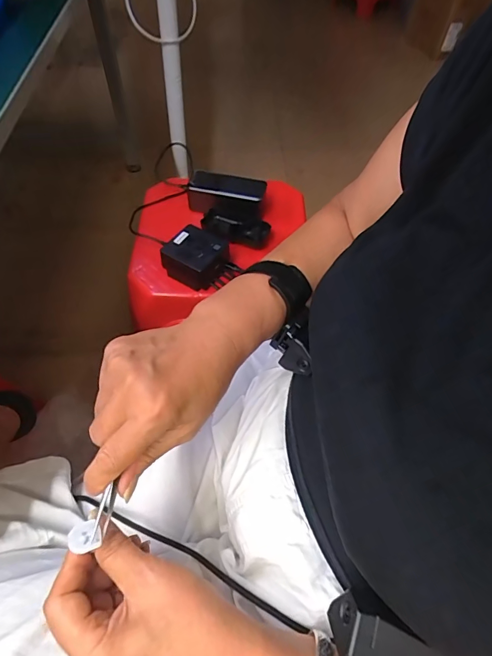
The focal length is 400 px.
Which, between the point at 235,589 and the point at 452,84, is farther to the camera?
the point at 235,589

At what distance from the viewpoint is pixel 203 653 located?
0.213 metres

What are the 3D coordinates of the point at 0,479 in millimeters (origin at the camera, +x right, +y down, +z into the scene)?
(-236, 146, 384)

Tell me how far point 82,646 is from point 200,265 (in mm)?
434

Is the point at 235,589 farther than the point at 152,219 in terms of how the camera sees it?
No

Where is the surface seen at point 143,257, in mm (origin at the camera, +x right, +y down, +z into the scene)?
(-167, -115, 646)

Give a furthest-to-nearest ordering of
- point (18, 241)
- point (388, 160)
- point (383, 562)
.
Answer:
point (18, 241) → point (388, 160) → point (383, 562)

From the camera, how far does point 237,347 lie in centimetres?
29.7

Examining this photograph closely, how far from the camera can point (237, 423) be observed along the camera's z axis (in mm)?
392

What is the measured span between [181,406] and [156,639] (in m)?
0.123

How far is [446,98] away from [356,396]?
0.211m

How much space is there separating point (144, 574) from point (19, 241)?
1.318 metres

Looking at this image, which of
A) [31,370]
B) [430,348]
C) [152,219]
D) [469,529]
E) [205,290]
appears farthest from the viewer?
[31,370]

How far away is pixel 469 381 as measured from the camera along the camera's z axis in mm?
210

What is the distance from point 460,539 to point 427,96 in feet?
0.953

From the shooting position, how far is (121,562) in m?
0.242

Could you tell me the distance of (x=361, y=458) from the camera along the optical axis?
0.726ft

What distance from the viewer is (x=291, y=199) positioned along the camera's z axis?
2.276 feet

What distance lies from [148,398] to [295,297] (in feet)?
0.495

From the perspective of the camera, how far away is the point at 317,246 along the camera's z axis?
36.7 cm

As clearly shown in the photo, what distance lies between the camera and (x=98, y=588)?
0.262m

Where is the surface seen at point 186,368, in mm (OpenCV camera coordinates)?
(-40, 27, 266)

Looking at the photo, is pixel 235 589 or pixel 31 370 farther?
pixel 31 370
